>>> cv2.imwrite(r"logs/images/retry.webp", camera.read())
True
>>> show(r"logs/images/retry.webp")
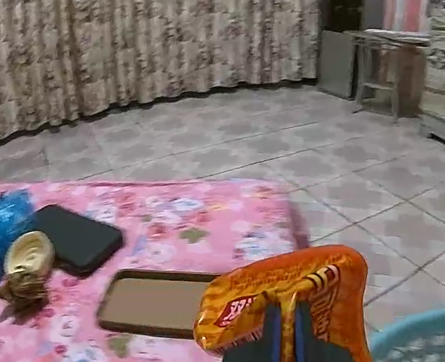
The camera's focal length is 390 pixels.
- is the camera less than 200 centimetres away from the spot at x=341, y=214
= yep
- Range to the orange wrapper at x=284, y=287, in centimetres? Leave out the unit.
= 13.0
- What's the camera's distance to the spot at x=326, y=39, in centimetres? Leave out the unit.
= 280.5
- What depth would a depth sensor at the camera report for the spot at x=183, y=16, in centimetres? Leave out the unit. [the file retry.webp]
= 250.8
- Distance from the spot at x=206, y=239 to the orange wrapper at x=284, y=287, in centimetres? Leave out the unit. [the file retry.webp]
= 31.0
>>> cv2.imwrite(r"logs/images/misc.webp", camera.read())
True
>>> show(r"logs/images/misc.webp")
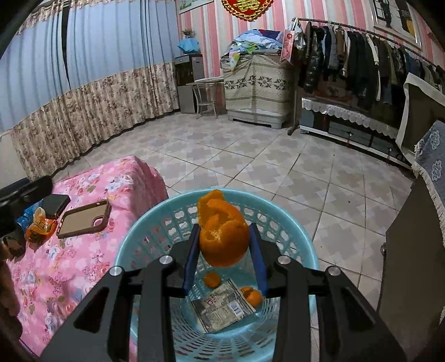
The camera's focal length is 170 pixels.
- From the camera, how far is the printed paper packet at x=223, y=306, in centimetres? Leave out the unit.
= 29.5
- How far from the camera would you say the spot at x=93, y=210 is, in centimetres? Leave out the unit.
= 28.1
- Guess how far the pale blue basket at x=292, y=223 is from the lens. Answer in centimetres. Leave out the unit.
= 21.0
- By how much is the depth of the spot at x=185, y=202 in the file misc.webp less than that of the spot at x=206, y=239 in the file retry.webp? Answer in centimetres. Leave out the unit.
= 17.0
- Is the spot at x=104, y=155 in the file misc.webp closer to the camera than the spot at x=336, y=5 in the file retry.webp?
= yep
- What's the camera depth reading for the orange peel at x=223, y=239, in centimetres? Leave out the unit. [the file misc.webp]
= 10.1
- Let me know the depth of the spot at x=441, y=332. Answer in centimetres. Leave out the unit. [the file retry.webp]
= 27.6
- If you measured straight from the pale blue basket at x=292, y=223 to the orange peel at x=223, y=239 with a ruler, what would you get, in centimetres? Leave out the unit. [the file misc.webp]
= 14.4
